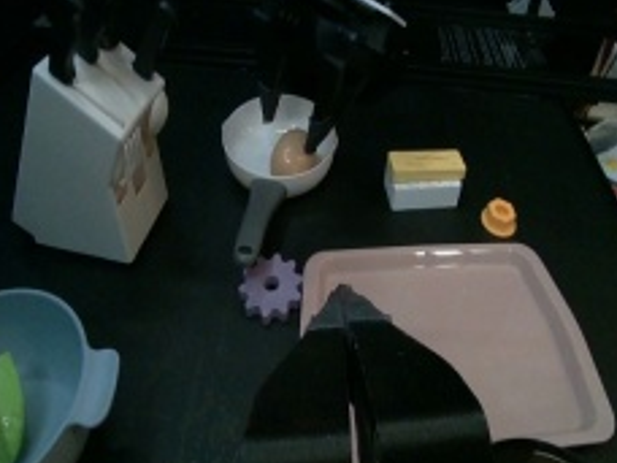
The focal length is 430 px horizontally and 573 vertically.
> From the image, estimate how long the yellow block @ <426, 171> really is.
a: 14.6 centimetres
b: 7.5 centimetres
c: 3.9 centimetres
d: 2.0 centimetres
b
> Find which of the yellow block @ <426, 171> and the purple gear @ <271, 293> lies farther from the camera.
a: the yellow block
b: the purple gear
a
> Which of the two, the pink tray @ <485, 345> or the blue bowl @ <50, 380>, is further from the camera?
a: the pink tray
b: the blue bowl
a
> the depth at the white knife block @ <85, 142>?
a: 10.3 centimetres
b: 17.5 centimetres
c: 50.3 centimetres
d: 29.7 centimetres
d
